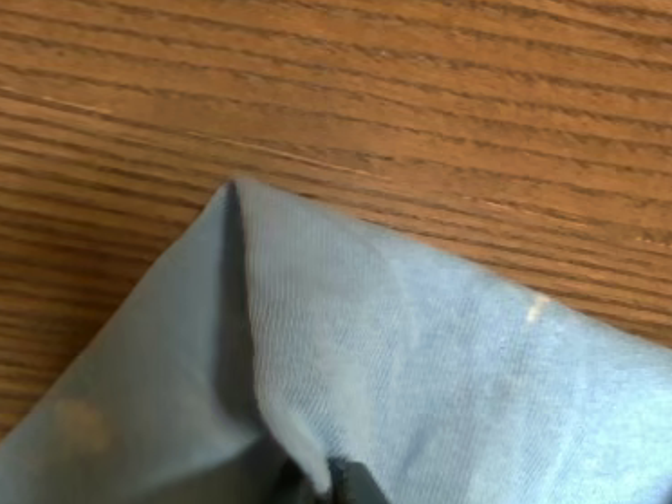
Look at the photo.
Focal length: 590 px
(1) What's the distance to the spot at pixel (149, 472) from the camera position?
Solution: 0.098m
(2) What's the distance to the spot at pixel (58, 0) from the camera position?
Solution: 0.112m
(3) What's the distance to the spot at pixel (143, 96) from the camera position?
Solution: 0.112m
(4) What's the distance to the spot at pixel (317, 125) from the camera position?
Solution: 0.119m
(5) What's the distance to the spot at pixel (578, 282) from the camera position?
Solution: 0.125m
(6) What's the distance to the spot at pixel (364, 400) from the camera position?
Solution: 0.105m
